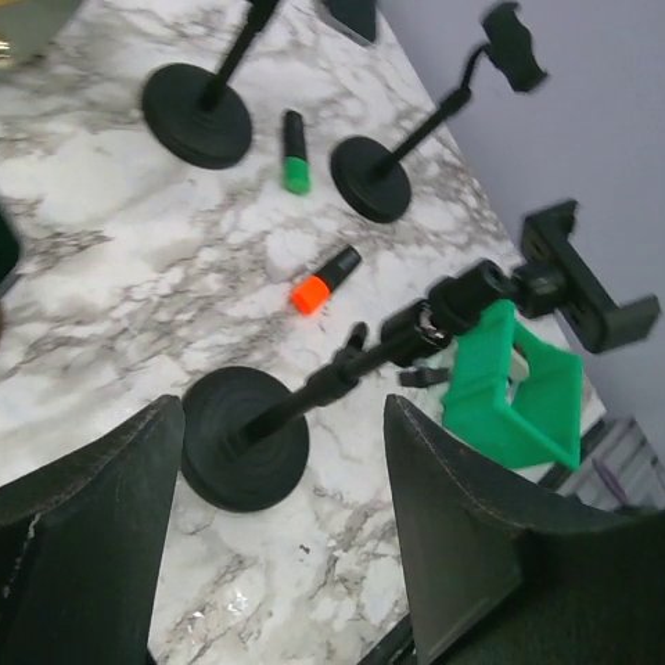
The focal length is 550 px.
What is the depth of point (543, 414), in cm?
58.1
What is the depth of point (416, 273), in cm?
61.9
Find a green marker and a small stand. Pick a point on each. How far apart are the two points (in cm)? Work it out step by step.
Green marker: pixel (293, 128), depth: about 57.5 cm
Small stand: pixel (369, 176), depth: about 61.1 cm
Offset across the image: about 9.4 cm
Depth offset = 61.1 - 57.5 = 3.6 cm
Total distance = sqrt(offset across the image^2 + depth offset^2) = sqrt(9.4^2 + 3.6^2) = 10.1 cm
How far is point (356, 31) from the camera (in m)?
0.357
